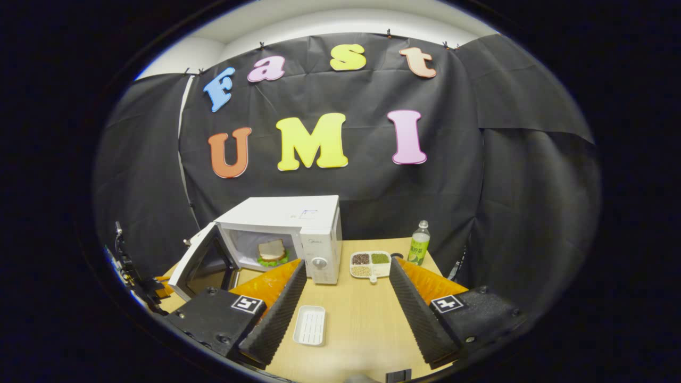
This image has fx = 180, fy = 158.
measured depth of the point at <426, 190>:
31.2 in
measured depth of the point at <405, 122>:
28.1 in
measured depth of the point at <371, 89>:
27.2 in
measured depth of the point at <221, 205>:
35.8 in
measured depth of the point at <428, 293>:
3.1 in
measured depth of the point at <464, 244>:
33.6 in
